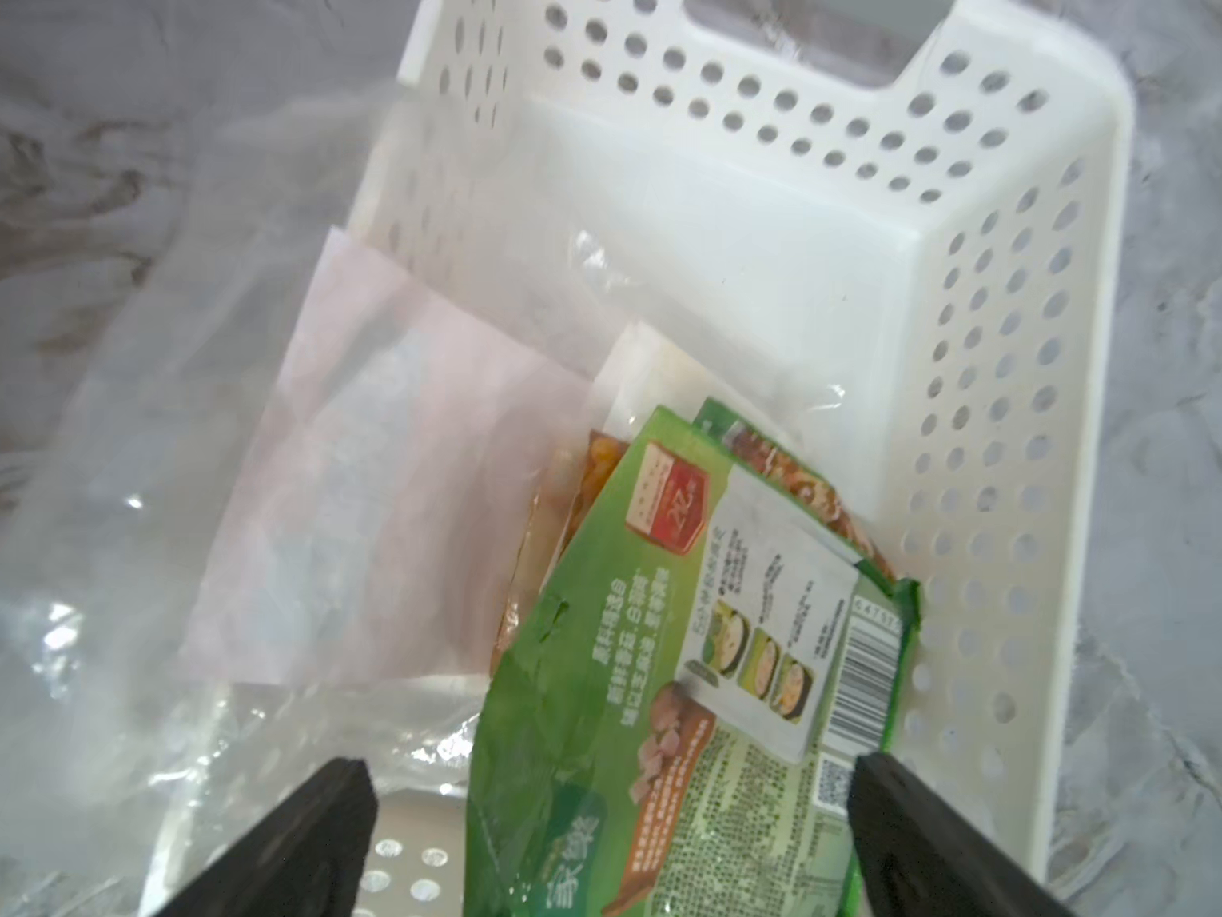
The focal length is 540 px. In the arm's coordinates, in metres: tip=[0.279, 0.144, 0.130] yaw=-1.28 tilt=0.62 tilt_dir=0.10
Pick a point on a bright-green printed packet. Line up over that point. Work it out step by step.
Bright-green printed packet: at (686, 706)
Going straight down, the gripper lands at: (598, 726)
Gap right in the picture: about 0.025 m
Gap up in the picture: about 0.001 m
Picture right, in the arm's axes = (cos(yaw), sin(yaw)) = (cos(-1.28), sin(-1.28)) = (0.287, -0.958)
Picture up, in the arm's axes = (-sin(yaw), cos(yaw)) = (0.958, 0.287)
Move = gap right * picture right + gap up * picture up = 0.025 * (0.287, -0.958) + 0.001 * (0.958, 0.287) = (0.008, -0.024) m
New position = tip + move = (0.279, 0.144) + (0.008, -0.024) = (0.287, 0.120) m
Length of the move = sqrt(0.008^2 + (-0.024)^2) = 0.025 m
Lined up before the move (within 0.02 m)? 0.025 >= 0.02, so no
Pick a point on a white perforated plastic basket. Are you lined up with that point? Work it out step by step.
White perforated plastic basket: at (1020, 333)
Going straight down, the gripper lands at: (598, 726)
Gap right in the picture: about 0.147 m
Gap up in the picture: about 0.108 m
Picture right, in the arm's axes = (cos(yaw), sin(yaw)) = (cos(-1.28), sin(-1.28)) = (0.287, -0.958)
Picture up, in the arm's axes = (-sin(yaw), cos(yaw)) = (0.958, 0.287)
Move = gap right * picture right + gap up * picture up = 0.147 * (0.287, -0.958) + 0.108 * (0.958, 0.287) = (0.146, -0.110) m
New position = tip + move = (0.279, 0.144) + (0.146, -0.110) = (0.425, 0.034) m
Length of the move = sqrt(0.146^2 + (-0.110)^2) = 0.183 m
Lined up (within 0.02 m)? 0.183 >= 0.02, so no
